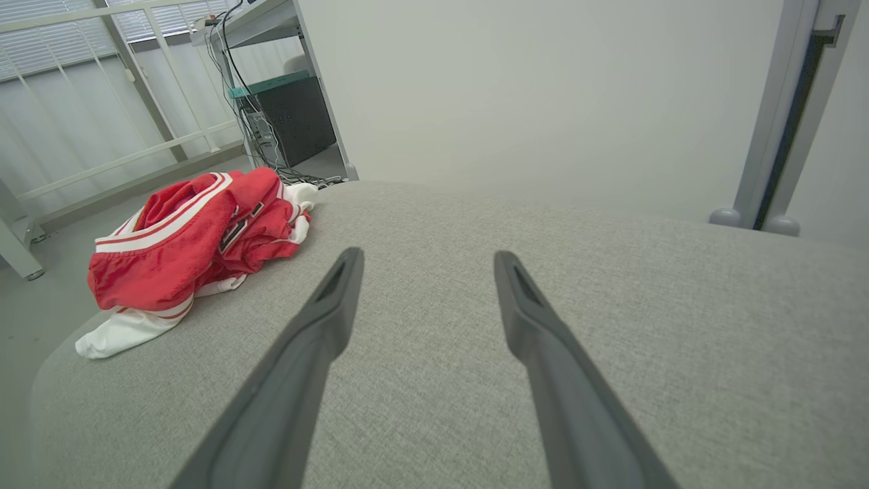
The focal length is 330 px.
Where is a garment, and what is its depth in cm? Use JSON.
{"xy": [190, 245], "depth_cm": 30.3}
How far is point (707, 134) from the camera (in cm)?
47.4
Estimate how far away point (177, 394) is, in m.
0.235
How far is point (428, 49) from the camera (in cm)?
70.5
